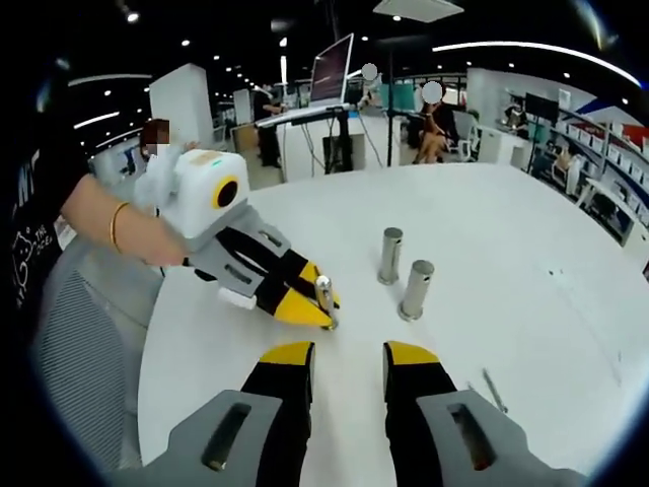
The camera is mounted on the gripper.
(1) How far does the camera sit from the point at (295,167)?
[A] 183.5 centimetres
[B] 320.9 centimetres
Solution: [A] 183.5 centimetres
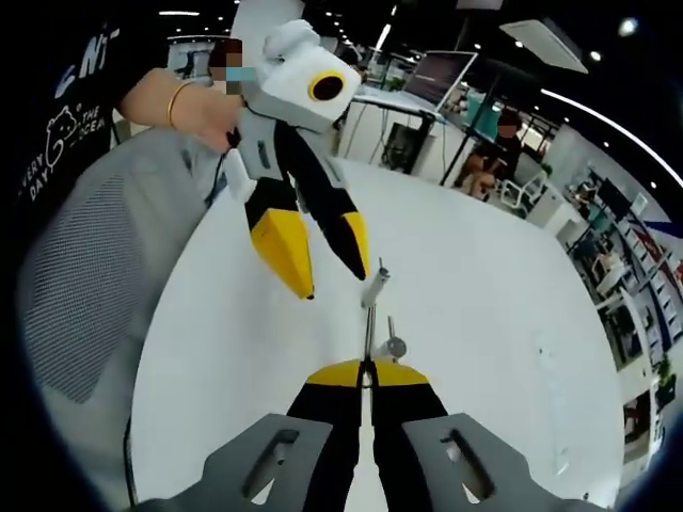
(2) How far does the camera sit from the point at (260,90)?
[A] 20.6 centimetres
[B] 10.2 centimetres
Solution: [B] 10.2 centimetres
